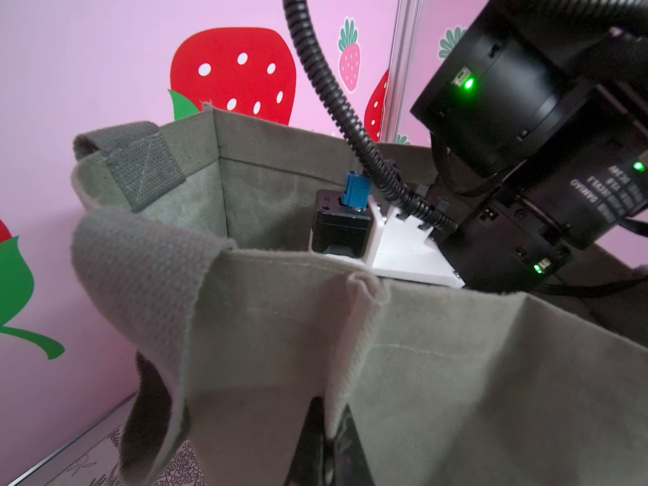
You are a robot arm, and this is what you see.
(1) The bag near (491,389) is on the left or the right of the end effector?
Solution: right
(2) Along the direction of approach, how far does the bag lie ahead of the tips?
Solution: 0.6 cm
